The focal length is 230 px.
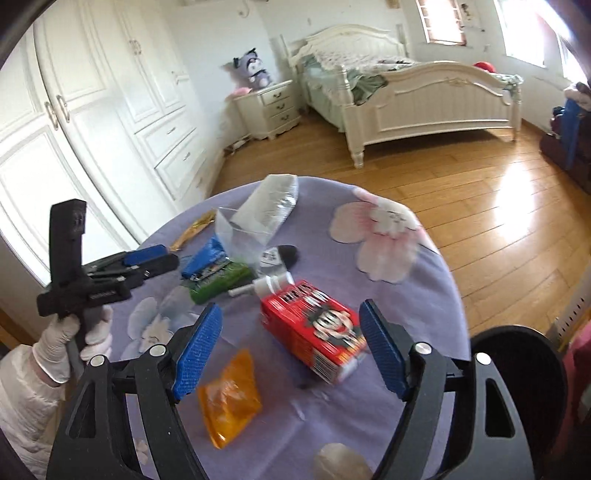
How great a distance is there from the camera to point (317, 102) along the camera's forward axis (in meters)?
1.972

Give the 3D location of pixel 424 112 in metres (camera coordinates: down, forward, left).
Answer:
(-0.924, 1.157, -0.929)

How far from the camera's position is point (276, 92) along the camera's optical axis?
2155mm

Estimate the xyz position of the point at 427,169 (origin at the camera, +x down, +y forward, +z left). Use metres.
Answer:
(-0.497, 1.199, -0.879)

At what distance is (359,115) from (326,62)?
1800mm

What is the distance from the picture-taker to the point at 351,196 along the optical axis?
0.284 meters

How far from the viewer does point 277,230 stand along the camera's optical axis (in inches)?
11.90

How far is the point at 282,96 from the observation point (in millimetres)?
2227

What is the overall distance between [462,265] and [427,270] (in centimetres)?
76.5

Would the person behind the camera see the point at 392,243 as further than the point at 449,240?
No

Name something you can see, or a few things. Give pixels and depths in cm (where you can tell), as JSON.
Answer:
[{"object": "orange sachet", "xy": [229, 400], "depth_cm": 14.9}, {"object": "black bin", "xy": [517, 369]}, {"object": "red carton", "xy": [314, 336], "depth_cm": 15.0}]

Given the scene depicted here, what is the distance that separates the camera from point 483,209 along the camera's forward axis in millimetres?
848

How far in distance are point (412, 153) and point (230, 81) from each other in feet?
7.172

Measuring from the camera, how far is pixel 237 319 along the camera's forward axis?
0.743 feet

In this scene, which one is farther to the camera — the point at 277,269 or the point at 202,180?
the point at 202,180

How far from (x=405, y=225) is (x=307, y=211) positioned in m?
0.131

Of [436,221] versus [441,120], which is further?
[441,120]

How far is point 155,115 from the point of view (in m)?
1.101
